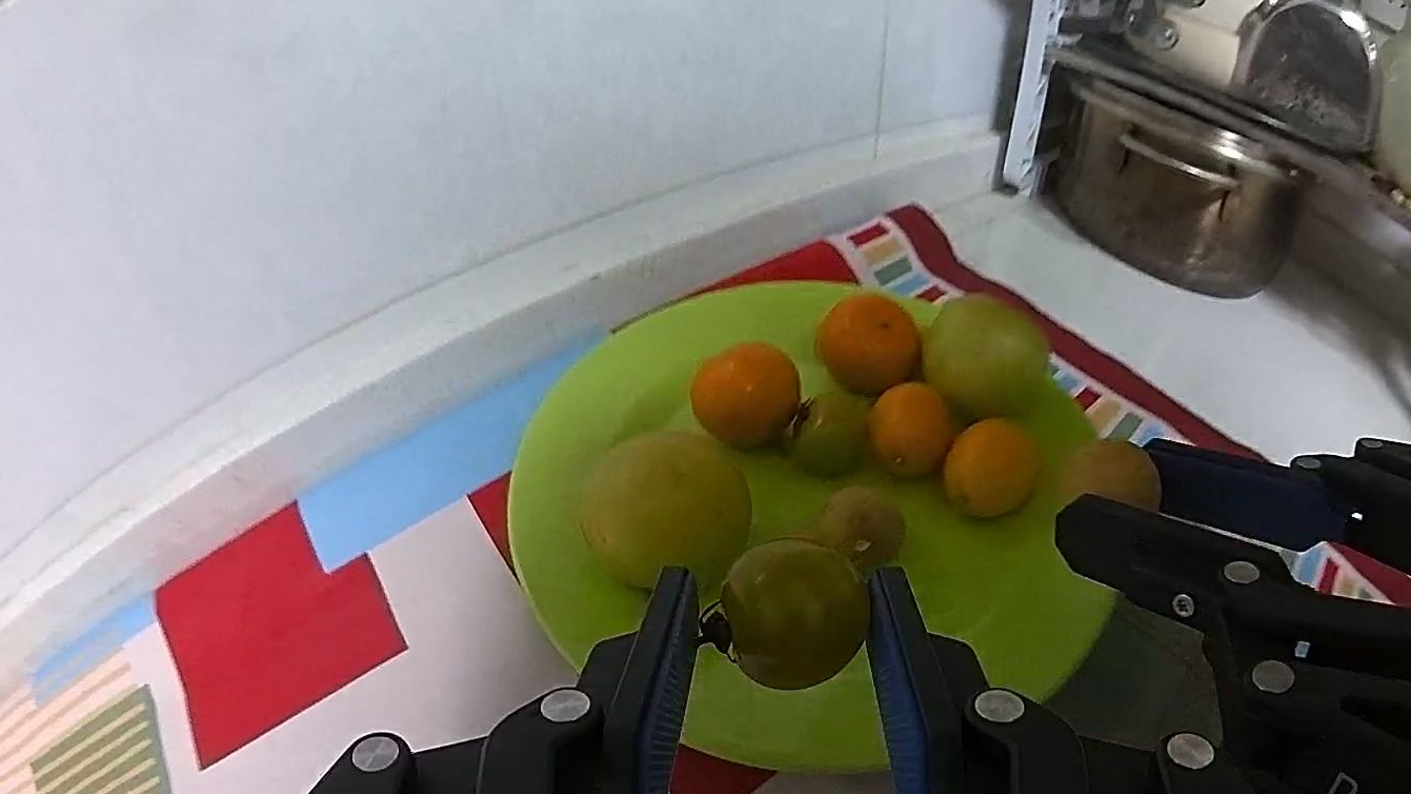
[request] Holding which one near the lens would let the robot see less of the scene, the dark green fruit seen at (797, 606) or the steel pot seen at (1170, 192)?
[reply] the steel pot
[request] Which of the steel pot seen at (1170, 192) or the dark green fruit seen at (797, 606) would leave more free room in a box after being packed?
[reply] the dark green fruit
